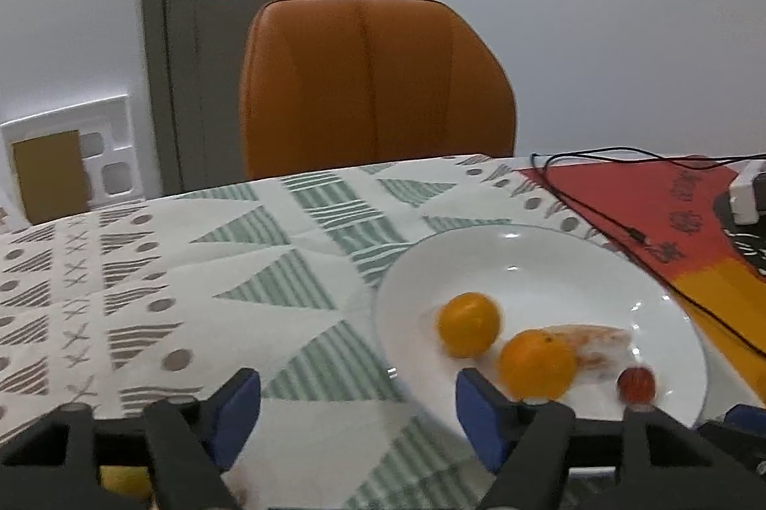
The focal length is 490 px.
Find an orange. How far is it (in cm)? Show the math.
Location: (469, 323)
Opposite edges: (440, 339), (499, 311)
Apparent size = √((499 − 440)² + (339 − 311)²) = 65 px
Actual size ≈ 3.8 cm
Depth = focal length × actual size ÷ apparent size = 490 × 3.8 ÷ 65 = 28.6 cm
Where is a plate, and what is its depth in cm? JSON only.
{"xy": [542, 275], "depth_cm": 32.9}
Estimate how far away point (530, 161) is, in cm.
56.5
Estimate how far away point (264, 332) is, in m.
0.290
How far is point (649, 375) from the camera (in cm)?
24.0
